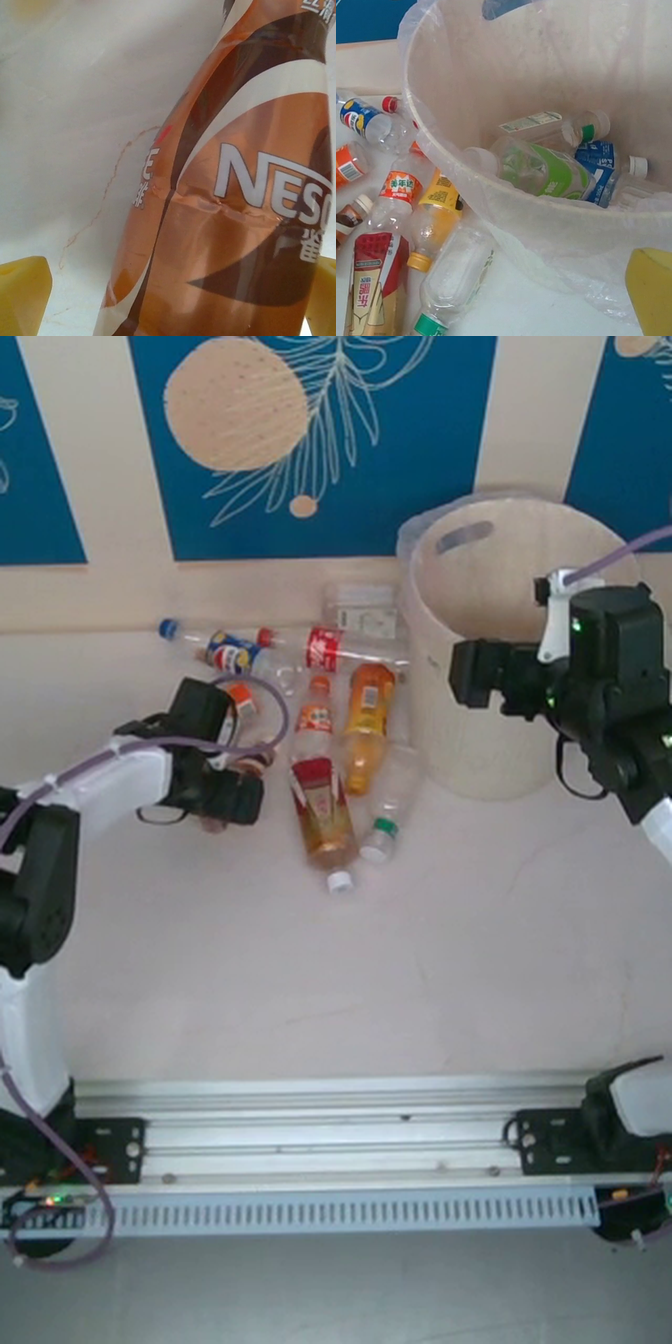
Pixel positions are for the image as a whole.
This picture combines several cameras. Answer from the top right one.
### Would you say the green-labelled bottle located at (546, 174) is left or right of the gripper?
Right.

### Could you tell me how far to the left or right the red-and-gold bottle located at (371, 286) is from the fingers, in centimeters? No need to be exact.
11 centimeters to the left.

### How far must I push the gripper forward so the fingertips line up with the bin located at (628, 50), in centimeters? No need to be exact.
About 28 centimeters.

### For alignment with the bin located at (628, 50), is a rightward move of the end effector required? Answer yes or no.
Yes.

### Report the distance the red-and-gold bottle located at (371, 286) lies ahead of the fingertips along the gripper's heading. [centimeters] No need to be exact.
About 19 centimeters.

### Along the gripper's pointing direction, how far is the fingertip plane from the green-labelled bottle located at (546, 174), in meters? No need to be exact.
About 0.17 meters.

